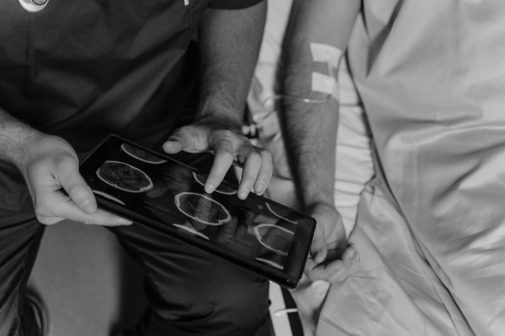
How far is point column 98, row 235 located from the black digital tablet near column 199, row 210 (centimetres)? Round it. -> 28
How far is point column 399, row 42 located from point column 52, row 98 (centimetres)? Round it. -> 40
i need the depth for the black digital tablet near column 199, row 210
[centimetres] Round it. -> 60
At what distance from the camera does point column 399, row 42 appear (centimetres)? Round it. -> 71
How far is point column 52, row 98 from where the picture was taken (centimetres)? Round it. -> 65
Which is farther from the spot the photo was taken from, point column 68, row 1 or point column 98, row 235? -> point column 98, row 235
